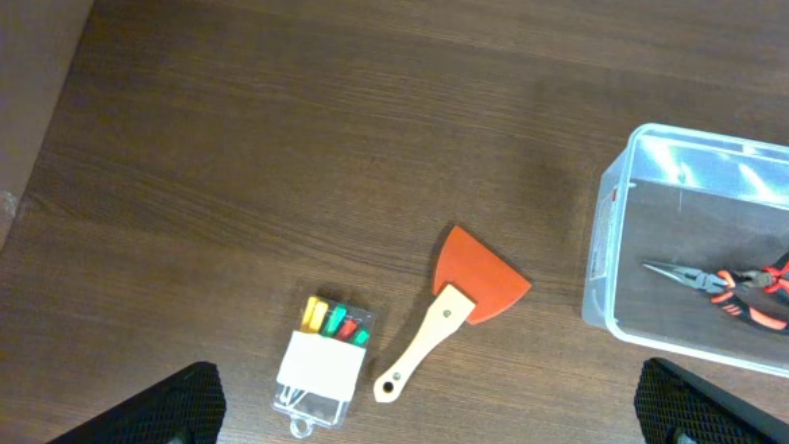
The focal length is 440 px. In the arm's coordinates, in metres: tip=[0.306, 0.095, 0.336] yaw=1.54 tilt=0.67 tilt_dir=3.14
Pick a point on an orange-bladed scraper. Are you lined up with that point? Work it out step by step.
Orange-bladed scraper: at (478, 288)
Where the gripper would land if lowered straight down: (436, 338)
Error right in the image: about 0.041 m
Error up in the image: about 0.049 m
Image right, in the arm's axes = (cos(yaw), sin(yaw)) = (cos(1.54), sin(1.54)) = (0.031, 1.000)
Image up, in the arm's axes = (-sin(yaw), cos(yaw)) = (-1.000, 0.031)
Move = error right * image right + error up * image up = 0.041 * (0.031, 1.000) + 0.049 * (-1.000, 0.031) = (-0.048, 0.043) m
New position = tip + move = (0.306, 0.095) + (-0.048, 0.043) = (0.258, 0.138) m
Distance to move = sqrt((-0.048)^2 + 0.043^2) = 0.064 m
Lined up (within 0.02 m)? 0.064 >= 0.02, so no
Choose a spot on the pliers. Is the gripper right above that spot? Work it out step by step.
Pliers: at (720, 282)
Where the gripper would land if lowered straight down: (436, 338)
Error right in the image: about 0.281 m
Error up in the image: about 0.056 m
Image right, in the arm's axes = (cos(yaw), sin(yaw)) = (cos(1.54), sin(1.54)) = (0.031, 1.000)
Image up, in the arm's axes = (-sin(yaw), cos(yaw)) = (-1.000, 0.031)
Move = error right * image right + error up * image up = 0.281 * (0.031, 1.000) + 0.056 * (-1.000, 0.031) = (-0.047, 0.283) m
New position = tip + move = (0.306, 0.095) + (-0.047, 0.283) = (0.259, 0.378) m
Distance to move = sqrt((-0.047)^2 + 0.283^2) = 0.287 m
Lined up (within 0.02 m)? 0.287 >= 0.02, so no
